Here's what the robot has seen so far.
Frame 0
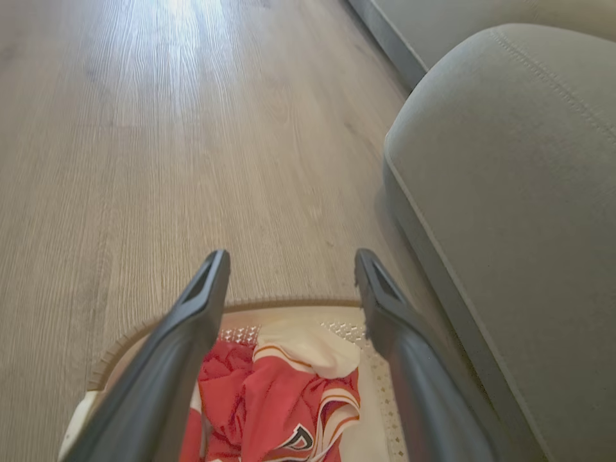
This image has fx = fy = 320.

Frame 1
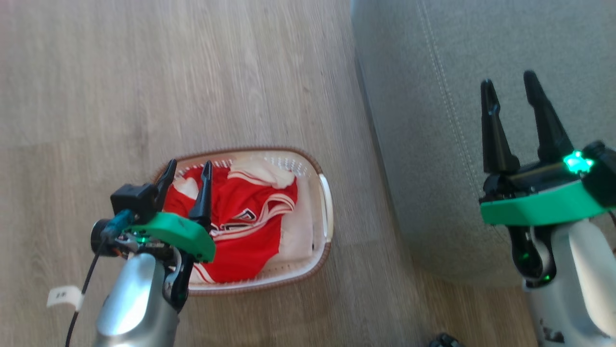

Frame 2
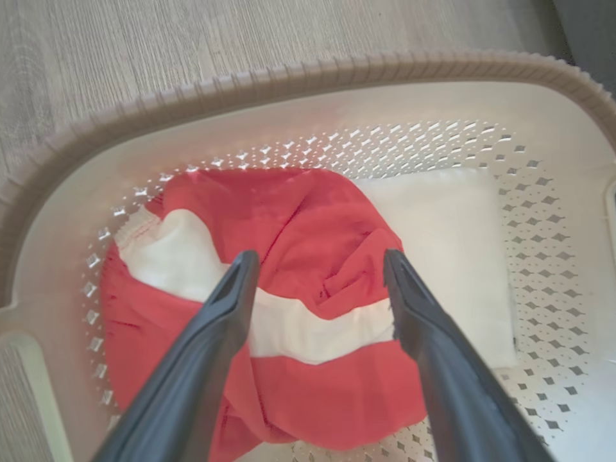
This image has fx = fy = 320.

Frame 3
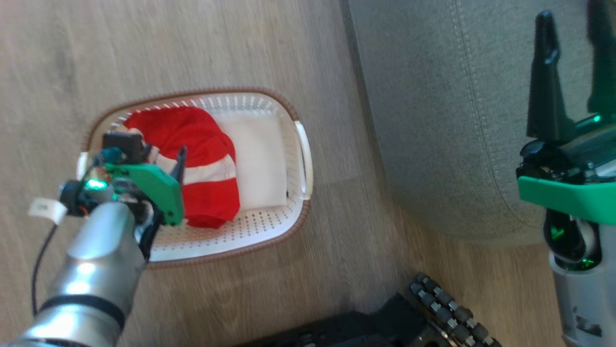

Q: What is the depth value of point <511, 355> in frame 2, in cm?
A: 23.8 cm
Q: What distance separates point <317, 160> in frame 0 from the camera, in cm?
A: 64.7 cm
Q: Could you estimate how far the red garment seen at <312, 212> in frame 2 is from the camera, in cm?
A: 19.0 cm
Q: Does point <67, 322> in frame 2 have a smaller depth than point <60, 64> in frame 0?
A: Yes
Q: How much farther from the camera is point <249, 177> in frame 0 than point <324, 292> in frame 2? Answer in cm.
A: 38.6 cm
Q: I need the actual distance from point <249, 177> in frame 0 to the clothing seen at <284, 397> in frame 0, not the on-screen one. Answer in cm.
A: 39.8 cm
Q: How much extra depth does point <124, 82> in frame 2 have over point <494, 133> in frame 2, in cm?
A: 9.0 cm
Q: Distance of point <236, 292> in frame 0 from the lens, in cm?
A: 44.8 cm
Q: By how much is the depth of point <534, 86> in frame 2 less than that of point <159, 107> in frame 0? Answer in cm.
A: 48.3 cm
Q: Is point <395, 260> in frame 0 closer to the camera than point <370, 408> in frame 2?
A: No
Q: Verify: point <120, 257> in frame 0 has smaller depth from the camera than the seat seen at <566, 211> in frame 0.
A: No
